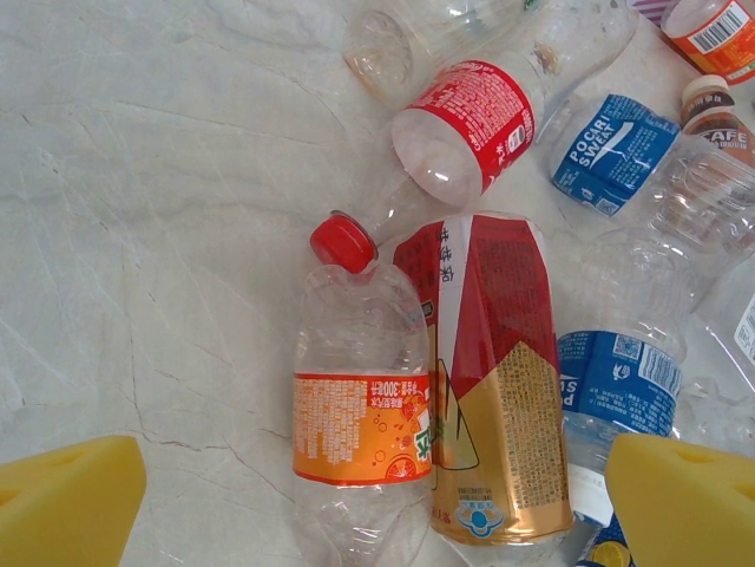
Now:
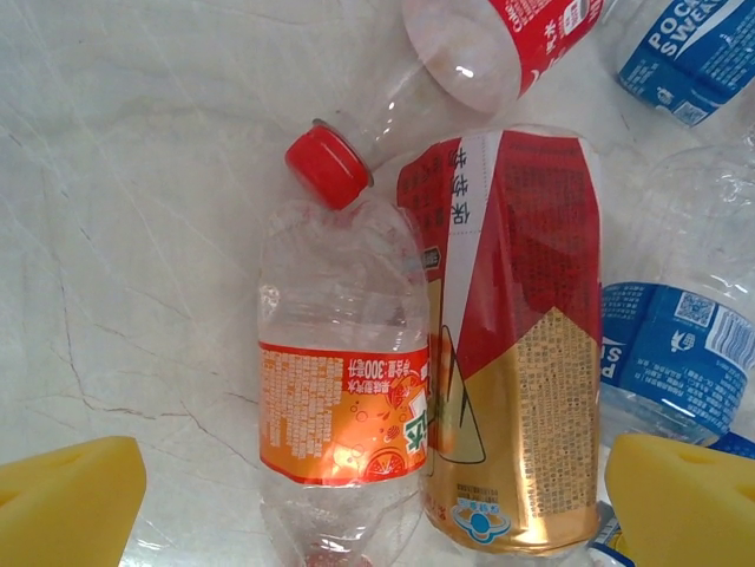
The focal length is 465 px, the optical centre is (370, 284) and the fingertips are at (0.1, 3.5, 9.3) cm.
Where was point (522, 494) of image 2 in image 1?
[510, 489]
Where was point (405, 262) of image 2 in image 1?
[410, 308]
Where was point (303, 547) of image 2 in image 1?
[337, 542]
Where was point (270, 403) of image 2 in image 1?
[308, 422]
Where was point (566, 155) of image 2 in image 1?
[519, 232]
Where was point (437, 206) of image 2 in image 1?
[428, 269]
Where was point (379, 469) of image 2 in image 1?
[397, 472]
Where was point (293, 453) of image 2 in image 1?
[328, 460]
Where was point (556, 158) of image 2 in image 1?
[512, 234]
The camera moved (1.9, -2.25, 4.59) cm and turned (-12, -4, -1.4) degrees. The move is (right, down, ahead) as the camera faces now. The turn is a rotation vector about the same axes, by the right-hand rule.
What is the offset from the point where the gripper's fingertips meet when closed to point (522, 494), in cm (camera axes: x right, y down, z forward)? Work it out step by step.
Same point in image 1: (510, 489)
Lens distortion: small
With the camera's turn undone = (510, 489) rotated by (12, 4, 1.4) degrees = (532, 388)
Disparity in y = 388 - 494 = -106 px
Pixels from centre = 388 - 284 = 104 px
Depth = (focal length * move down - pixels from centre * move ahead) / disparity = (465 * (-2.25) - 104 * 4.59) / (-106) = (-1046.25 - 477.36) / (-106) = -1523.61 / (-106) = 14.4 cm
Right of the camera = (x - centre x) * depth / focal length = (522 - 370) * 14.4 / 465 = 4.7 cm
Down from the camera = (y - centre y) * depth / focal length = (494 - 284) * 14.4 / 465 = 6.5 cm
Offset = (right, down, depth) - fingertips = (4.7, 6.5, 14.4) - (0.1, 3.5, 9.3) = (4.6, 3.0, 5.1) cm
Between the fingers? no
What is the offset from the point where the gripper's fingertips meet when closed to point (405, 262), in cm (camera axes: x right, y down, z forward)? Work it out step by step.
Same point in image 1: (410, 308)
Lens distortion: small
With the camera's turn undone = (410, 308) rotated by (12, 4, 1.4) degrees = (444, 211)
Disparity in y = 211 - 262 = -51 px
Pixels from centre = 211 - 284 = -73 px
Depth = (focal length * move down - pixels from centre * move ahead) / disparity = (465 * (-2.25) - (-73) * 4.59) / (-51) = (-1046.25 - (-335.07)) / (-51) = -711.18 / (-51) = 13.9 cm
Right of the camera = (x - centre x) * depth / focal length = (405 - 370) * 13.9 / 465 = 1.0 cm
Down from the camera = (y - centre y) * depth / focal length = (262 - 284) * 13.9 / 465 = -0.7 cm
Offset = (right, down, depth) - fingertips = (1.0, -0.7, 13.9) - (0.1, 3.5, 9.3) = (0.9, -4.2, 4.6) cm
Between the fingers? no
